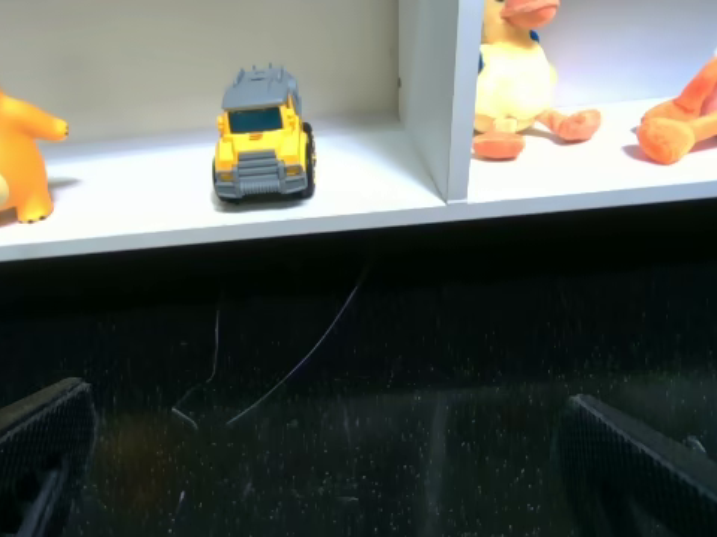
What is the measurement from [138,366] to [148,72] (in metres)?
0.269

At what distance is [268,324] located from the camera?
35.8 cm

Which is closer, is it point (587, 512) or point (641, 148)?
point (587, 512)

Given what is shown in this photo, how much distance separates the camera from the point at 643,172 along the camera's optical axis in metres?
0.343

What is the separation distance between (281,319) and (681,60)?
0.420m

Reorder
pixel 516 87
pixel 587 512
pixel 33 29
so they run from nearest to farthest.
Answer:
pixel 587 512, pixel 516 87, pixel 33 29

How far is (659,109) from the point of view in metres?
0.368

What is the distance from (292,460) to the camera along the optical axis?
263 mm

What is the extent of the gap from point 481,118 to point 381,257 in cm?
13.9

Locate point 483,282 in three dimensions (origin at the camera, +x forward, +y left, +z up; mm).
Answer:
(397, -97, -11)

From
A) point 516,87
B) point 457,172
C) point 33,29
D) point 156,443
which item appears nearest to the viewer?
point 156,443

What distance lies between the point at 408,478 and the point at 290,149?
0.660 feet

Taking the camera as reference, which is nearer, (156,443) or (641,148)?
(156,443)

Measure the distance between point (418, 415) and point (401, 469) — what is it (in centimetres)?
3.8

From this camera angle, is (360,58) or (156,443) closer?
(156,443)

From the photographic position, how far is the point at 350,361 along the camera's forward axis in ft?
1.069

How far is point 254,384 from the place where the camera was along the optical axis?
1.014ft

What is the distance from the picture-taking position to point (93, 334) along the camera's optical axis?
351mm

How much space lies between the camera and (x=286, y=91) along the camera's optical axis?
0.311 m

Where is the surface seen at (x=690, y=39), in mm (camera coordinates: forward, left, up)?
(453, -285, 199)

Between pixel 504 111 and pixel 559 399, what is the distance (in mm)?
201

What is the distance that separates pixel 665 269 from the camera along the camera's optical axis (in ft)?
1.337

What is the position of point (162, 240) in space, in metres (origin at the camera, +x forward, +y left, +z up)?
(0.297, 0.126, 0.018)
